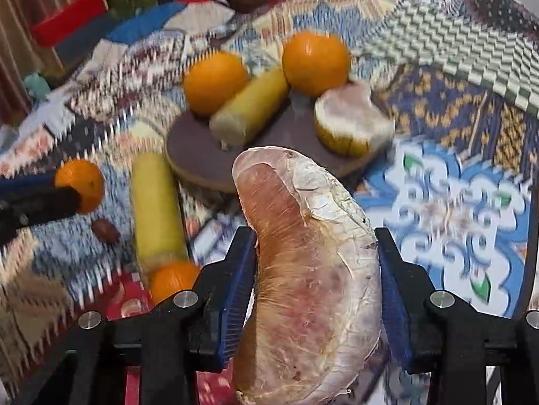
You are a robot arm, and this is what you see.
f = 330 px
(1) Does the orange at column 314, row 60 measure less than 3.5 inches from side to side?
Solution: yes
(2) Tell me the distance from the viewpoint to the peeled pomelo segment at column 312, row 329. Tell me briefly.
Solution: Depth: 3 inches.
